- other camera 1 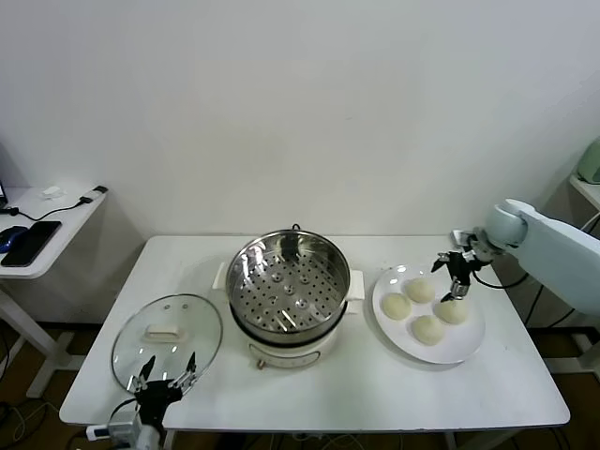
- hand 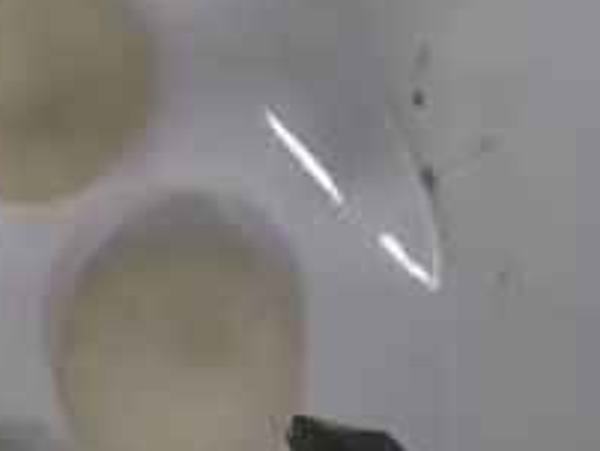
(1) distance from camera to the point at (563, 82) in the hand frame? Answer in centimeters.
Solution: Close to 36.2 cm.
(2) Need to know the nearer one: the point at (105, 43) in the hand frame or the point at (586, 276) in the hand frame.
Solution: Looks like the point at (105, 43) in the hand frame.
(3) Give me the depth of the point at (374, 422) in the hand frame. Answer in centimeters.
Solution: I'd estimate 32.5 cm.
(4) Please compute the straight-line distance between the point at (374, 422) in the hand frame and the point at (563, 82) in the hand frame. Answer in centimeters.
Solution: Just about 13.4 cm.
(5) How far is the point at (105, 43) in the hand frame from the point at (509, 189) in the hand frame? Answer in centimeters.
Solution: I get 14.4 cm.
